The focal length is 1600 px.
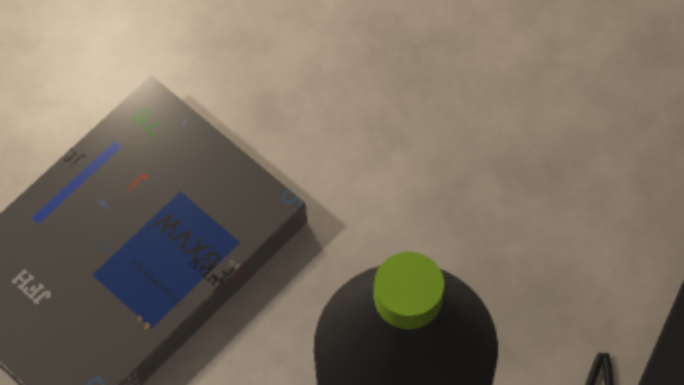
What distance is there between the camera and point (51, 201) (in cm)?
102.4

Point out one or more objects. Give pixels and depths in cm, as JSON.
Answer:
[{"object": "book", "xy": [115, 257], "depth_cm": 100.6}]

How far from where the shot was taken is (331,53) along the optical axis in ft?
3.614

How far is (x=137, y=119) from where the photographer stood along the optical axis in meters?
1.049

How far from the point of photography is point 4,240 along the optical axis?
1.013 meters

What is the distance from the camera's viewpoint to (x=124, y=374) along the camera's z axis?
972 mm

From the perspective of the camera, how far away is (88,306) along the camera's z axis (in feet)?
3.255

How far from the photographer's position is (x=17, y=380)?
100.1 cm
